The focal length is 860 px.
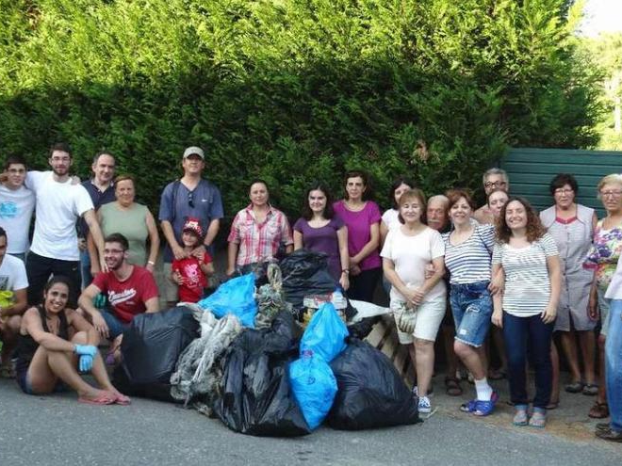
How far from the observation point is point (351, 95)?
26.1 feet

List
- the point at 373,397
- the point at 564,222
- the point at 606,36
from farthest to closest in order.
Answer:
the point at 606,36 → the point at 564,222 → the point at 373,397

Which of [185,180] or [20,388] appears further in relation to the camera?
[185,180]

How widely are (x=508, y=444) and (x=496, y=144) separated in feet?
8.90

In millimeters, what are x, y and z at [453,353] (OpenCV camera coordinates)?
(1223, 1033, 7409)

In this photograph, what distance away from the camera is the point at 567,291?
7108 millimetres

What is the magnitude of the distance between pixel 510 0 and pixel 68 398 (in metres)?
4.87

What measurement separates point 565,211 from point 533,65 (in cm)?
129

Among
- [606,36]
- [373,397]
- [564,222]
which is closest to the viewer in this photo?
[373,397]

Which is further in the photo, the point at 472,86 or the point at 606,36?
the point at 606,36

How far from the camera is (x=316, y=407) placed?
5908 mm

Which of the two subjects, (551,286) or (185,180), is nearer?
(551,286)

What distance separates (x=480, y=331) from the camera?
663cm

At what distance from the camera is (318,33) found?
317 inches

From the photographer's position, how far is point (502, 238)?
653 centimetres

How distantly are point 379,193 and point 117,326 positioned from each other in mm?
2591

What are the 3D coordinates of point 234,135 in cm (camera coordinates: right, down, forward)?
(-76, -96, 846)

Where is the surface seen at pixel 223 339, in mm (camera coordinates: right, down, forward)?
(-642, 784, 6337)

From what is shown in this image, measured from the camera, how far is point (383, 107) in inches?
311

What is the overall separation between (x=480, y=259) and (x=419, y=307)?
0.62 m

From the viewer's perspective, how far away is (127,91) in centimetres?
905

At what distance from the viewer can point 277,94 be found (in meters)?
8.23

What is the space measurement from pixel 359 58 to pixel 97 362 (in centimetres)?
359
